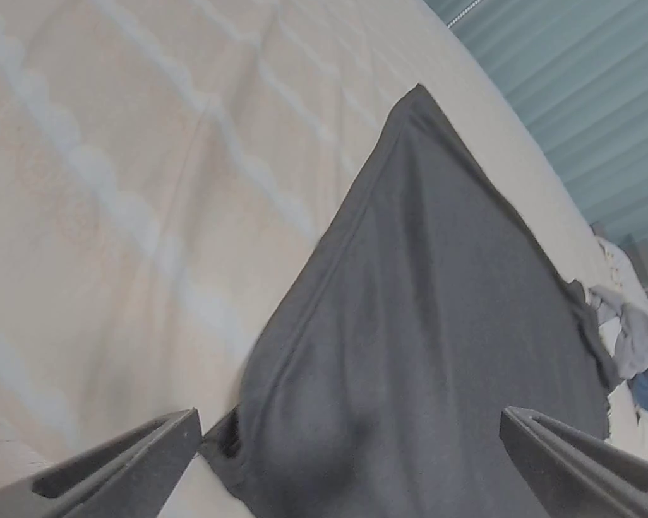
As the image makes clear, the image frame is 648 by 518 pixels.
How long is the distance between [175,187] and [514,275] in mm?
342

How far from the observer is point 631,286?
3.410 feet

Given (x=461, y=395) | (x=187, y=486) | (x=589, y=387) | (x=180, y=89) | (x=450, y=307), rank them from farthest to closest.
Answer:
(x=589, y=387), (x=450, y=307), (x=461, y=395), (x=180, y=89), (x=187, y=486)

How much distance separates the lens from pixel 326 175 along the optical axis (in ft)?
0.688

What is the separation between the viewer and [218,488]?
0.112 meters

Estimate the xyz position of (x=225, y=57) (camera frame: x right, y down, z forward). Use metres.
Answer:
(-0.067, -0.134, 0.194)

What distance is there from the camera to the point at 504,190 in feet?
1.516

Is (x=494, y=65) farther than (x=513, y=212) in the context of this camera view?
Yes

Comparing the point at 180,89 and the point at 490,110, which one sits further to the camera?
the point at 490,110

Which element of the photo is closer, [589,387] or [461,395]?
[461,395]

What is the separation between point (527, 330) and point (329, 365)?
0.858 ft

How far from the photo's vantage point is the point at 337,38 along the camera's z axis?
31.9 centimetres

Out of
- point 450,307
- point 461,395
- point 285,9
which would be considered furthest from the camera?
point 285,9

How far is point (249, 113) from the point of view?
0.190m

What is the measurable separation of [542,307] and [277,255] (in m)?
0.363

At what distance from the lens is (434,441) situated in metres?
0.164

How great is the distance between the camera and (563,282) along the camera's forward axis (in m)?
0.446

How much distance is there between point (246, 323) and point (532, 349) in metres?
0.300

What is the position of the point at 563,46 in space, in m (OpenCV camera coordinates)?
(1.022, -0.929, 1.039)

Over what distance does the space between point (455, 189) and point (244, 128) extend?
222 mm

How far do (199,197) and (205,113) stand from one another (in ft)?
0.182

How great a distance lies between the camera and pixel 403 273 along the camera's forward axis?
21.1cm

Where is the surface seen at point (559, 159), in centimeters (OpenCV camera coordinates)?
(117.8, -50.2, 136.3)
